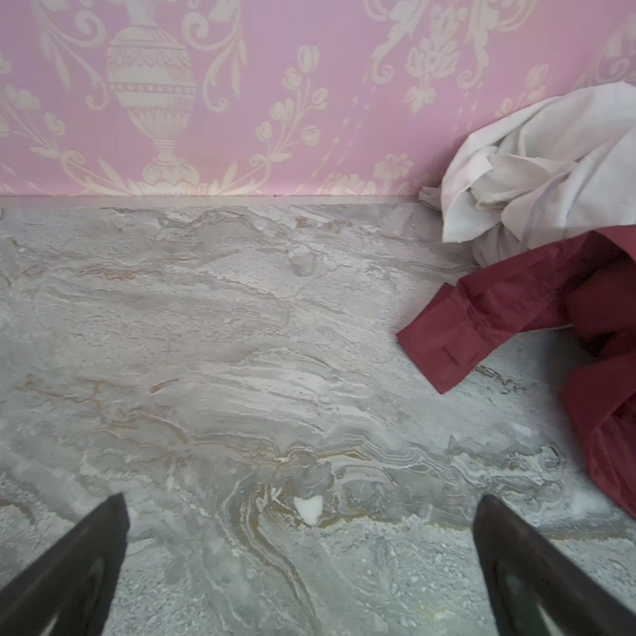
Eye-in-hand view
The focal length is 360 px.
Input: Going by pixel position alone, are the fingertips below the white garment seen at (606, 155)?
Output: yes
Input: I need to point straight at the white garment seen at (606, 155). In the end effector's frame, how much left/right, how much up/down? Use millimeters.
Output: right: 249 mm / up: 65 mm
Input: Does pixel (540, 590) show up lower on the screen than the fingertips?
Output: yes
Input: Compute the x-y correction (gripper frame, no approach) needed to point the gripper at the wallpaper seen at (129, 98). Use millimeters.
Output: left: 166 mm / up: 107 mm
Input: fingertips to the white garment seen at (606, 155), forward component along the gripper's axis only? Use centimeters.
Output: roughly 24.3 cm
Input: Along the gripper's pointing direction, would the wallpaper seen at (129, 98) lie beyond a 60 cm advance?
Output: no
